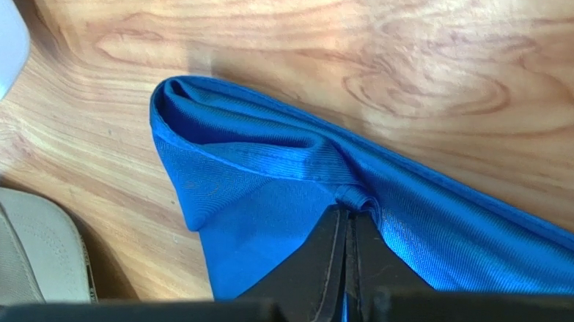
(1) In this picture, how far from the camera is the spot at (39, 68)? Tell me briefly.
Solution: The depth is 10 inches.
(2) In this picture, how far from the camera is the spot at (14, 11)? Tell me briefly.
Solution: The depth is 9 inches.
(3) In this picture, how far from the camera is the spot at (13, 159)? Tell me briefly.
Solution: The depth is 14 inches.
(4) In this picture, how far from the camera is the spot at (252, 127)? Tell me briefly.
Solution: The depth is 6 inches.
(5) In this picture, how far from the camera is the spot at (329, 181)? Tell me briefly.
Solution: The depth is 6 inches.
